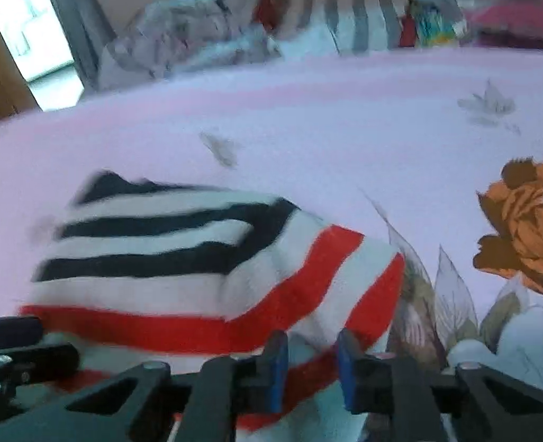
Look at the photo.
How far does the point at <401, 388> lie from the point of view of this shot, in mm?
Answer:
76 mm
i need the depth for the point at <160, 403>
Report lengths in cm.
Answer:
7.9 cm
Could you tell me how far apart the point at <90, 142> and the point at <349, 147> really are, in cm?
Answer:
29.1 cm
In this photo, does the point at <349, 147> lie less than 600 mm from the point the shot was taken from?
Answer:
yep
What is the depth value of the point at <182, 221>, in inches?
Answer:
8.8 in
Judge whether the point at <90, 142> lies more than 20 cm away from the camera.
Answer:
yep
